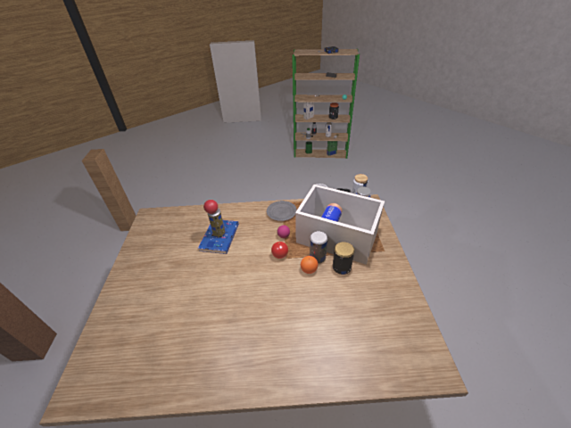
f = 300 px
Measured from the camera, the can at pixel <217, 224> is 125 cm away.
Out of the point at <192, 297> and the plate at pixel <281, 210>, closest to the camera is the point at <192, 297>.
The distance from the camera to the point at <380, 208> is 118 cm.
